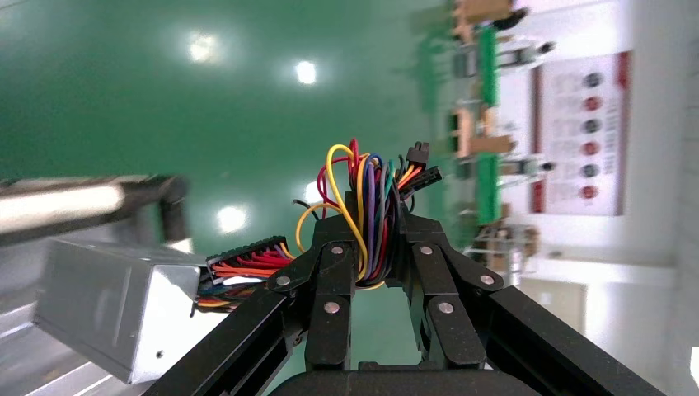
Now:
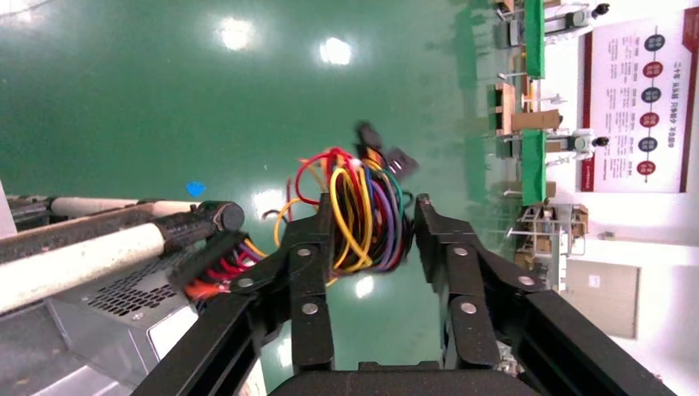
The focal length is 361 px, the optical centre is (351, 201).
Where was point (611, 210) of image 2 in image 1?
[559, 231]
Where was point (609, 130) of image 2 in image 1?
[556, 157]
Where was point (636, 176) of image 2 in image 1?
[580, 199]
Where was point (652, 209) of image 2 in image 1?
[595, 230]
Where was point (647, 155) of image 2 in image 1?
[589, 180]
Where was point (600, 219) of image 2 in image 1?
[549, 239]
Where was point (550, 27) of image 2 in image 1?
[502, 60]
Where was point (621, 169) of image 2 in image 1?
[567, 193]
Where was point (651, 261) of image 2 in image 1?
[595, 278]
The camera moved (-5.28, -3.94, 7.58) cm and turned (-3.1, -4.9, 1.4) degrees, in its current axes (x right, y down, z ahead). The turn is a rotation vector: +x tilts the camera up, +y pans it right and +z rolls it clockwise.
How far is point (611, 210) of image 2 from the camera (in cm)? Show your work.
Same point in image 1: (559, 231)
Lens distortion: small
Corrected for the turn = (559, 231) rotated by (3.1, 4.9, -1.4) degrees = (602, 207)
Shift in x = 602 − 611 = -9 px, too small to triangulate
Estimated depth ≈ 389.3 cm
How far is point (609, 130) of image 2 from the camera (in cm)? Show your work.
Same point in image 1: (556, 157)
Lens distortion: small
Corrected for the turn = (556, 157) rotated by (3.1, 4.9, -1.4) degrees = (600, 128)
Shift in x = 600 − 609 = -9 px, too small to triangulate
Estimated depth ≈ 370.0 cm
